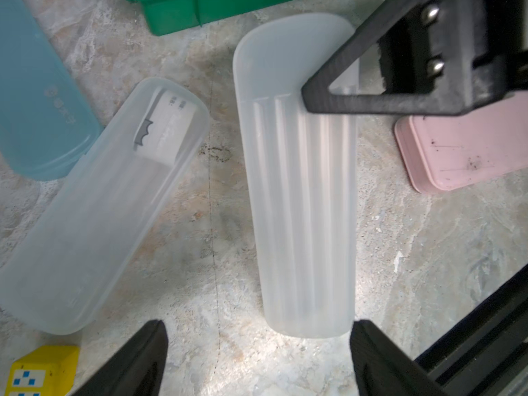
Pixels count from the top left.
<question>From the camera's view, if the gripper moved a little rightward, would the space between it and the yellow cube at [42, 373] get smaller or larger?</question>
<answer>larger</answer>
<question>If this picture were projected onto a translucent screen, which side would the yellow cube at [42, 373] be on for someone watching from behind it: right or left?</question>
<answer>right</answer>
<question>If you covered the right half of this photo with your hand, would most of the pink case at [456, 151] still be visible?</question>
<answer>no</answer>
